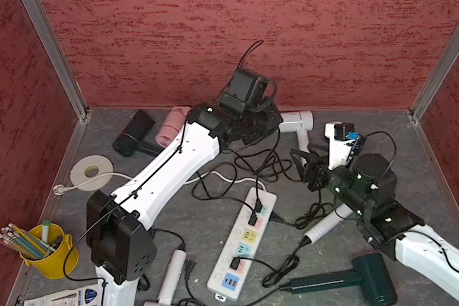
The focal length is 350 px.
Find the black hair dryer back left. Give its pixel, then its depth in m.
(127, 141), 1.074 m
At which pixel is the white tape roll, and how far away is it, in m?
(86, 167), 1.072 m
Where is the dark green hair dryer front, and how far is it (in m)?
(369, 269), 0.835 m
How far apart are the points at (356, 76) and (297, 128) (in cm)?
26.2
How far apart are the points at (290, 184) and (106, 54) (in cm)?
69.4
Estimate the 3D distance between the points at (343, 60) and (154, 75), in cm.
61.0
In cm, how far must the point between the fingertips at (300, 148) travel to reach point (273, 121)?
10.4
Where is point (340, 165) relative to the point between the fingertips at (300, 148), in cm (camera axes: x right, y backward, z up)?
6.3, 8.9, -3.3
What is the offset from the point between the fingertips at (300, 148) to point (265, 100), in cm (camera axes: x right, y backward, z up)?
-8.2, 5.4, 10.1
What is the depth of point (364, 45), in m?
1.06
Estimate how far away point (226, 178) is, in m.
1.03
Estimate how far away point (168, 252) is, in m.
0.90
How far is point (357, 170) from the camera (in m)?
0.60
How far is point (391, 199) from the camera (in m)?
0.62
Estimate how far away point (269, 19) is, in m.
0.99
